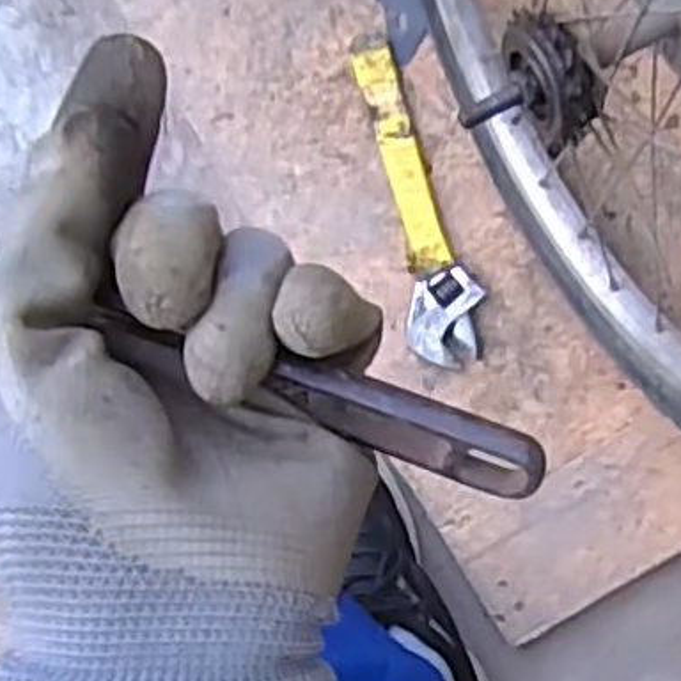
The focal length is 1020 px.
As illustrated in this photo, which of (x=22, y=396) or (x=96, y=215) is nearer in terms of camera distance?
(x=22, y=396)

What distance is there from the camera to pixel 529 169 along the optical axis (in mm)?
663

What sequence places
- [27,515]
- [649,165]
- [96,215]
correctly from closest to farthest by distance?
[27,515]
[96,215]
[649,165]

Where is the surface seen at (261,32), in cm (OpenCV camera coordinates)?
(-5.6, -22.2, 76.6)

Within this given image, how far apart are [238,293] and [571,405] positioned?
0.508 meters

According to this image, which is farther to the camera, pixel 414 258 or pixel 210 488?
pixel 414 258

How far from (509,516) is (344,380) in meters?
0.489

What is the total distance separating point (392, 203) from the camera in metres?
0.728

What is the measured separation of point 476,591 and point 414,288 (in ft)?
0.717

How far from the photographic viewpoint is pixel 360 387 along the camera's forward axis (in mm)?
237

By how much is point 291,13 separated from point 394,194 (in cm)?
15.6

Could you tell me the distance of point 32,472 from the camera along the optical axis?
0.204 m

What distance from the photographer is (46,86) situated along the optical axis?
32.40 inches

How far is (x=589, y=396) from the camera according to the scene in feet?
2.276

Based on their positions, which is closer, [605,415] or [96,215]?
[96,215]

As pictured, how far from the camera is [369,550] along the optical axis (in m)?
0.655

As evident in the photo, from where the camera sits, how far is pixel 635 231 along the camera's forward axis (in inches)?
27.10

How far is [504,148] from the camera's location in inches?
26.18

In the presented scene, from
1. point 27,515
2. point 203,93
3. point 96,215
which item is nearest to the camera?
point 27,515

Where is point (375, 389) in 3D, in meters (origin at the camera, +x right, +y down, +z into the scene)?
(0.008, 0.012, 0.237)

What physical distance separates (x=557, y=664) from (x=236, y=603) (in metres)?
0.560

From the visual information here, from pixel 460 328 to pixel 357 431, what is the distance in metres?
0.462

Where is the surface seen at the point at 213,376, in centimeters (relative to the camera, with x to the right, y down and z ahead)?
(-2.7, 0.8, 21.8)
